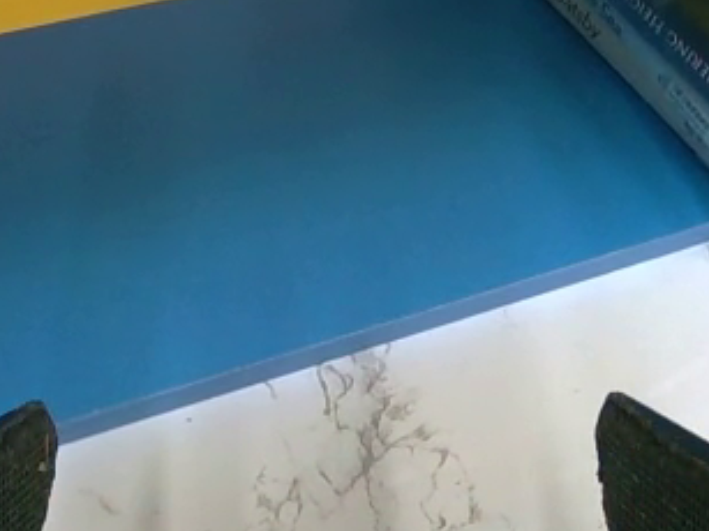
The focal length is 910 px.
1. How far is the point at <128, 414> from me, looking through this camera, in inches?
About 8.7 inches.
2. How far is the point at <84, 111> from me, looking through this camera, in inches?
About 10.4 inches.
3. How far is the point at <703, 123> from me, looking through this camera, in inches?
About 9.5 inches.
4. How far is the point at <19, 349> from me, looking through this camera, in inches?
About 8.8 inches.
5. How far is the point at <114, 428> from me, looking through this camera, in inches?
About 8.8 inches.
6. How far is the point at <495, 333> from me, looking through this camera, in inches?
About 9.8 inches.
